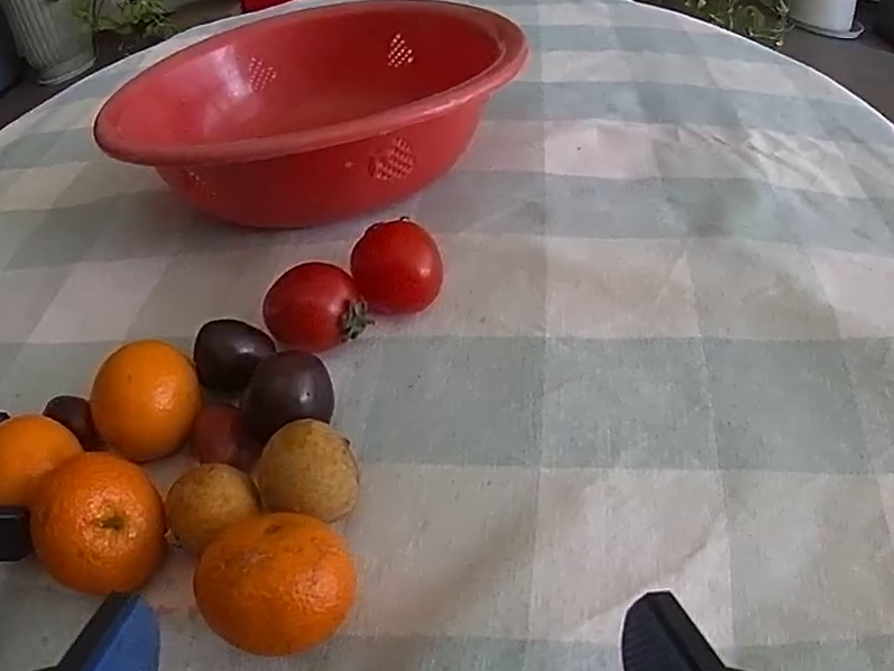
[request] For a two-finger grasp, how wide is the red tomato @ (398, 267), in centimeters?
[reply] I'd say 3.1 cm.
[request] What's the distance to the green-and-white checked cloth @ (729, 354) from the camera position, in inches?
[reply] 8.2 in.
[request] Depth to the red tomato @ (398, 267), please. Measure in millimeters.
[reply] The red tomato @ (398, 267) sits about 230 mm away.
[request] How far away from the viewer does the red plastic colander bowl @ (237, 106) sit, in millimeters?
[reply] Around 342 mm.
